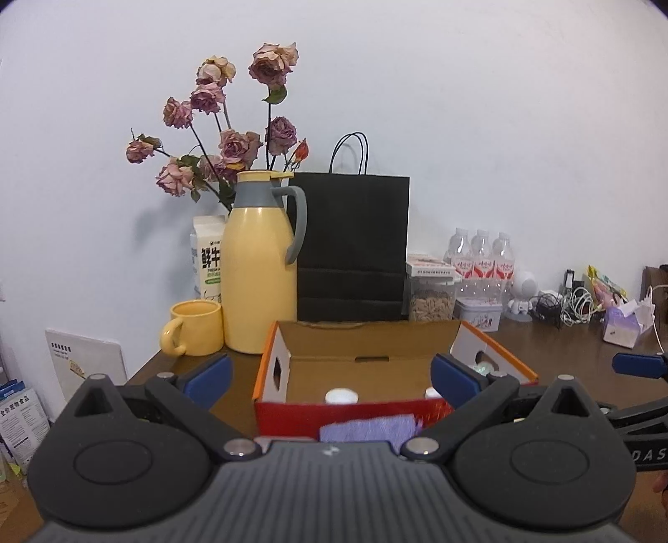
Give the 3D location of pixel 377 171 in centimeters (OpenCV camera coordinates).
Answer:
(10.9, -25.8, 71.8)

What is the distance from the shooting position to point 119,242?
750 millimetres

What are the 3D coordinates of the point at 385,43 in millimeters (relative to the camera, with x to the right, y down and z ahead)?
(139, -613, 635)

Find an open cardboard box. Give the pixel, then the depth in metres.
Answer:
[288,414], 0.277 metres

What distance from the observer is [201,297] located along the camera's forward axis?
0.589 meters

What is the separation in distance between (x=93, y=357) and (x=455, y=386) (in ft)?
3.749

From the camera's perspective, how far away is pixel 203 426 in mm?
65

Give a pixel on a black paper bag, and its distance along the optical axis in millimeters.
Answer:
(353, 247), 648 millimeters

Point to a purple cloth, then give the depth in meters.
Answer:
[368,432], 0.255 meters

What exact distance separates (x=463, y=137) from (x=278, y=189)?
516 millimetres

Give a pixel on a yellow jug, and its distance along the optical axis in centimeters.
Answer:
(259, 272), 50.3 centimeters

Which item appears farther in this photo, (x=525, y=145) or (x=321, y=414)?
(x=525, y=145)

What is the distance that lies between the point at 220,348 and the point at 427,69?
2.683 ft

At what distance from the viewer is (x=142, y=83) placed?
2.128ft

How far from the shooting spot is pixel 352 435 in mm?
255

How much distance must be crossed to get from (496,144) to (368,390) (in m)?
0.699

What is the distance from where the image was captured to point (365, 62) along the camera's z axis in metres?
0.650

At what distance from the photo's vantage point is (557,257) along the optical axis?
2.495 feet

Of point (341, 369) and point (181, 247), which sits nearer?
point (341, 369)

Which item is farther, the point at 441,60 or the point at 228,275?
the point at 441,60

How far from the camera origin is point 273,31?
0.627 m

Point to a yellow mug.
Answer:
(196, 328)
